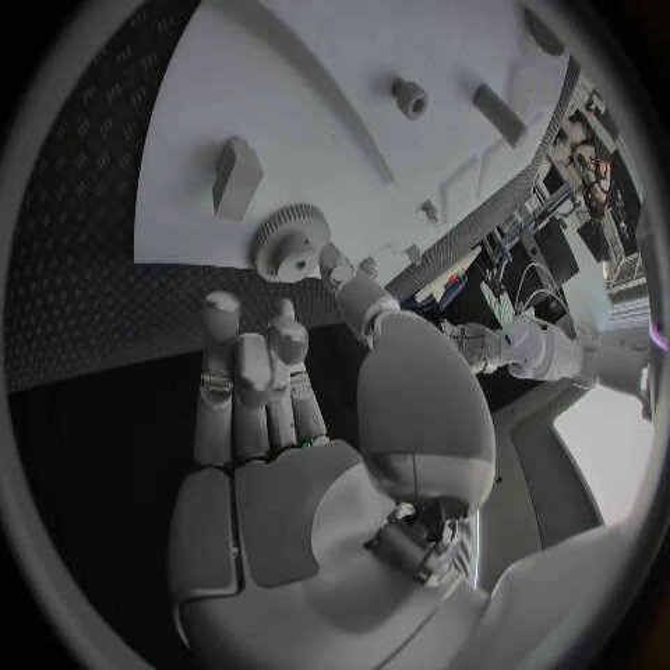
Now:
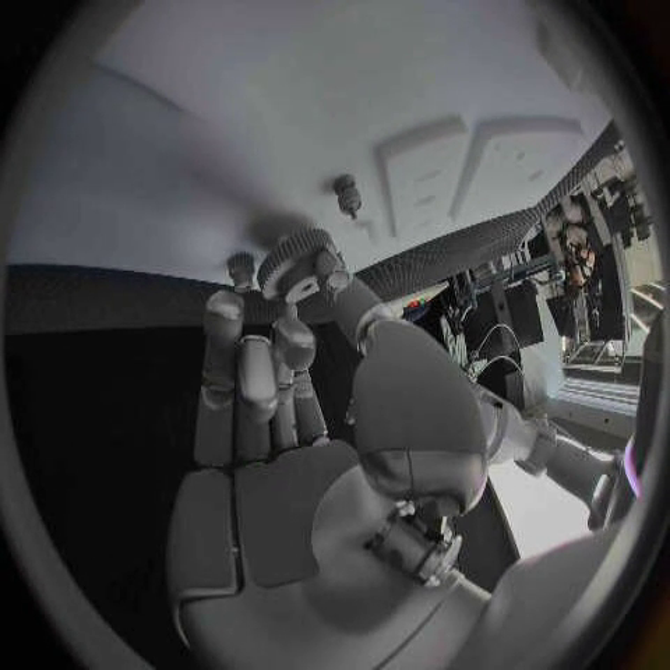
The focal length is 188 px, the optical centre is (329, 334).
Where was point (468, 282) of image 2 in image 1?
[498, 240]
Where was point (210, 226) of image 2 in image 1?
[364, 240]
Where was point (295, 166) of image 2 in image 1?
[410, 202]
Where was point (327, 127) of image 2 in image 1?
[426, 183]
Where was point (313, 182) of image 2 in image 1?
[414, 207]
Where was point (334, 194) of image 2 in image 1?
[421, 211]
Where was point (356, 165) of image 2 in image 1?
[433, 194]
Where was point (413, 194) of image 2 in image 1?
[457, 198]
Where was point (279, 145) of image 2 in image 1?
[408, 195]
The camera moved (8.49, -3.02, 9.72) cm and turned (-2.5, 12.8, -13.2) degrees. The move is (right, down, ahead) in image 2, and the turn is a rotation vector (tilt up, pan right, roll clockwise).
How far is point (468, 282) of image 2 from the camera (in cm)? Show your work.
Match in image 1: (498, 240)
Lens distortion: too large to triangulate
Depth ≈ 89.5 cm
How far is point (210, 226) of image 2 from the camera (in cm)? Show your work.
Match in image 1: (364, 240)
Lens distortion: too large to triangulate
Depth ≈ 9.3 cm
